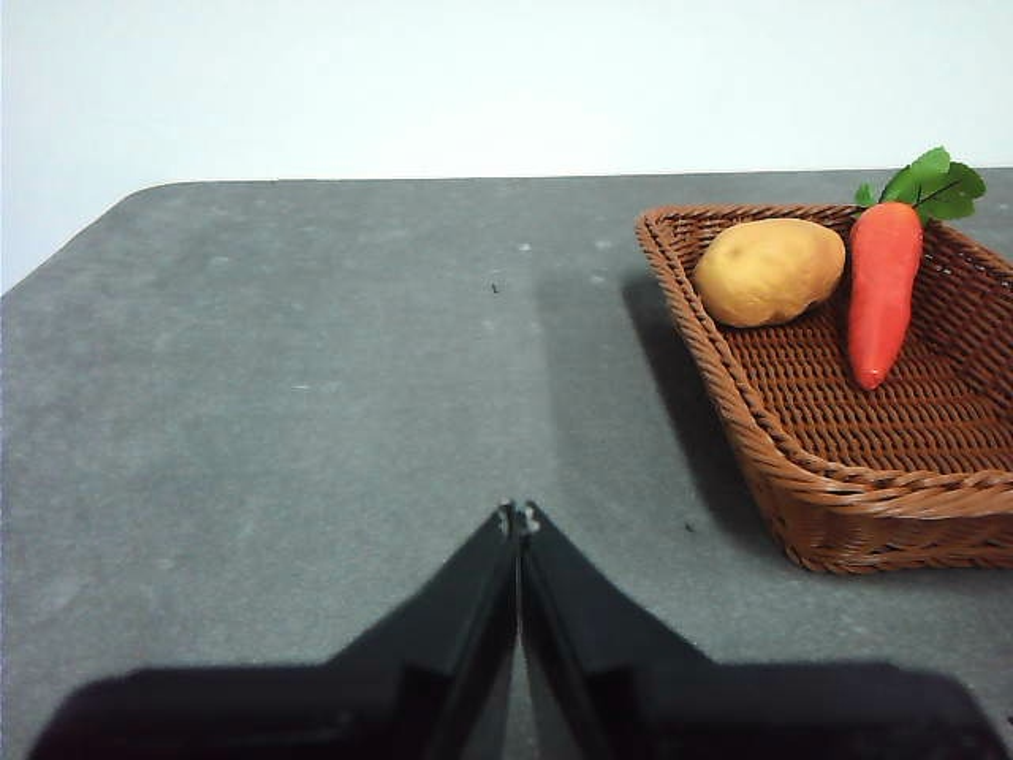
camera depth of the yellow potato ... 0.404 m.
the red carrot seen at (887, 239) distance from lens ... 0.420 m.
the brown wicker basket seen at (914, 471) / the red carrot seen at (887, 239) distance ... 0.160 m.
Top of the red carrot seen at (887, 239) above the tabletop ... 0.074 m.
